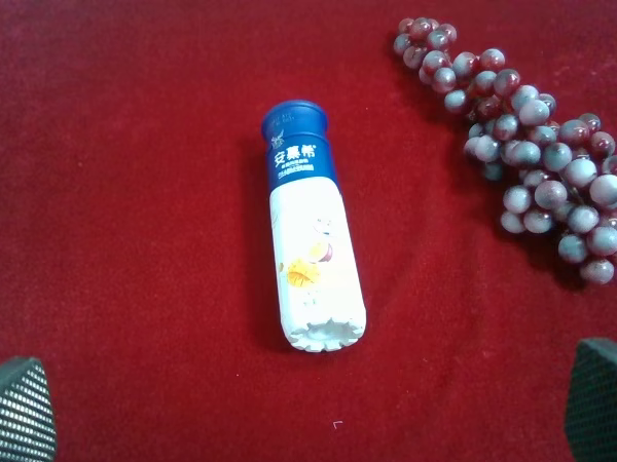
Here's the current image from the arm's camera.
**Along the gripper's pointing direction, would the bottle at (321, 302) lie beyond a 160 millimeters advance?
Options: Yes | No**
Yes

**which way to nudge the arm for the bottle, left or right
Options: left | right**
right

